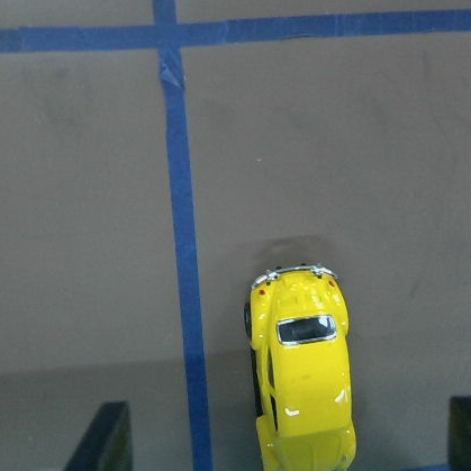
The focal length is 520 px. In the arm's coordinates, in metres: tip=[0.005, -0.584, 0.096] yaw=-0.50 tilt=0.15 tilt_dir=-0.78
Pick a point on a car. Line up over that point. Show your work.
Car: pixel (296, 309)
Going straight down, the gripper lands at: (249, 325)
Error right in the picture ~ 0.020 m
Error up in the picture ~ 0.009 m
Picture right, in the arm's axes = (cos(yaw), sin(yaw)) = (cos(-0.50), sin(-0.50)) = (0.878, -0.479)
Picture up, in the arm's axes = (-sin(yaw), cos(yaw)) = (0.479, 0.878)
Move = error right * picture right + error up * picture up = 0.020 * (0.878, -0.479) + 0.009 * (0.479, 0.878) = (0.022, -0.002) m
Target = tip + move = (0.005, -0.584) + (0.022, -0.002) = (0.027, -0.586) m
Length of the move = sqrt(0.022**2 + (-0.002)**2) = 0.022 m
Lined up to begin with (within 0.02 m)? 0.022 >= 0.02, so no
